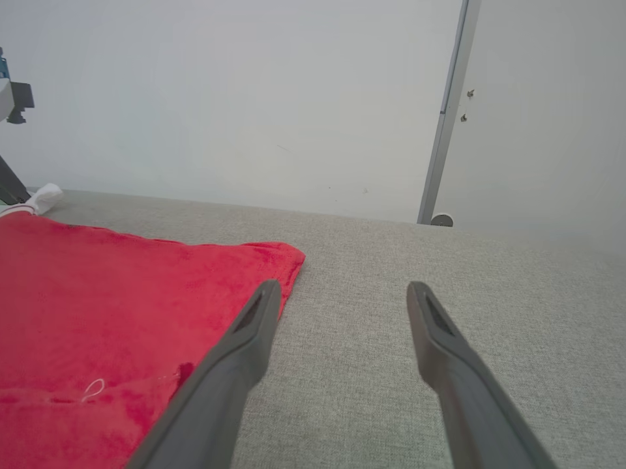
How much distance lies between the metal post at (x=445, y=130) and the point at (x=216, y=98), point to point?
Roughly 0.370 m.
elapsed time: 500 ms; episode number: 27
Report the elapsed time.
500 ms
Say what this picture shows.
A gripper's two dark fingers reach over a grey textured surface with a piece of fabric lying on it, in front of pale panels.
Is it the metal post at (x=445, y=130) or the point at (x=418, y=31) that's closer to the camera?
The point at (x=418, y=31).
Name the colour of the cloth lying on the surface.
Bright red
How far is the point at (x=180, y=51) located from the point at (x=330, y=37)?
Roughly 0.228 m.
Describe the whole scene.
A soft cloth is spread over the left side of a grey, textured surface, and two dark gripper fingers extend in from the bottom edge. Pale panels stand behind the surface, with a metal strip running up between them. Part of some dark and white equipment is visible at the left edge.
